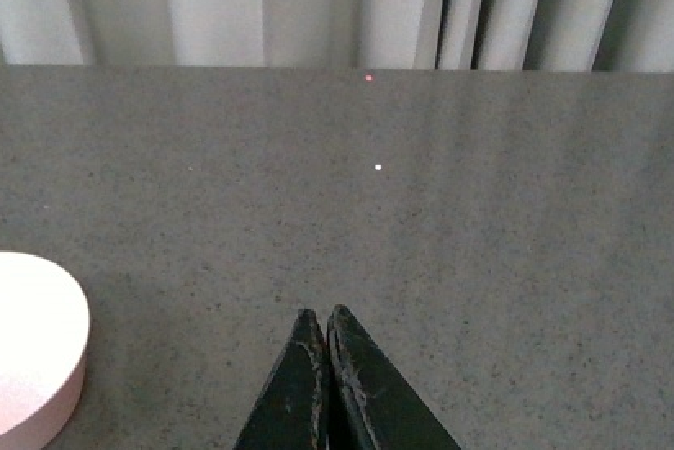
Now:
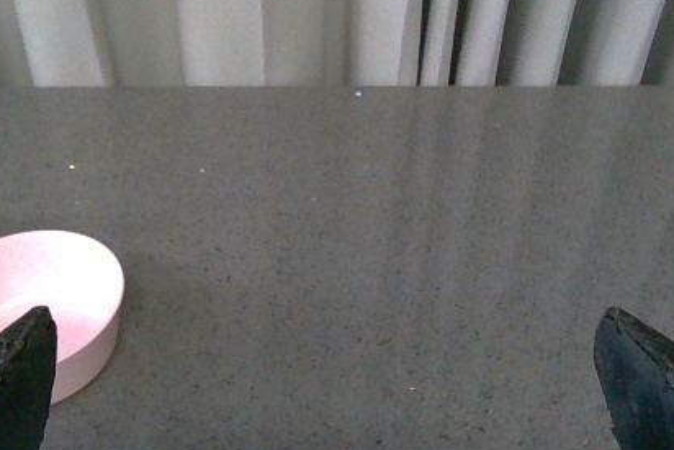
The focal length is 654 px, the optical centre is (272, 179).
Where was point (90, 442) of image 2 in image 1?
out of view
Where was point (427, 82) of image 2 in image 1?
[447, 65]
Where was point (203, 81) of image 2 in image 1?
[195, 60]
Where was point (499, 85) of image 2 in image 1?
[528, 70]
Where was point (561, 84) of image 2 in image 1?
[598, 69]
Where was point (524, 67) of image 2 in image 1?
[556, 50]
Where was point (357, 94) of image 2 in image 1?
[368, 78]
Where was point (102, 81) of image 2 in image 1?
[81, 59]
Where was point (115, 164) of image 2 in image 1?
[92, 159]
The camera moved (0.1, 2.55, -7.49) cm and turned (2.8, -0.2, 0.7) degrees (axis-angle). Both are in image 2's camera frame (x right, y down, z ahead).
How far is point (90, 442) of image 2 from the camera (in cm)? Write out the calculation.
Match in image 1: out of view, so can't triangulate
Estimated depth ≈ 35.3 cm
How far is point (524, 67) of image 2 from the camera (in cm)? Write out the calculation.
Match in image 1: (556, 50)
Lens distortion: small
Without the rotation = (556, 50) rotated by (-2.8, 0.2, -0.7) degrees = (555, 79)
Shift in x = 555 - 524 = 31 px
Pixels from centre = 555 - 272 = 283 px
Depth = (focal length * move right - pixels from centre * move ahead) / shift = (654 * 0.1 - 283 * (-7.49)) / 31 = (65.4 - (-2119.67)) / 31 = 2185.07 / 31 = 70.5 cm
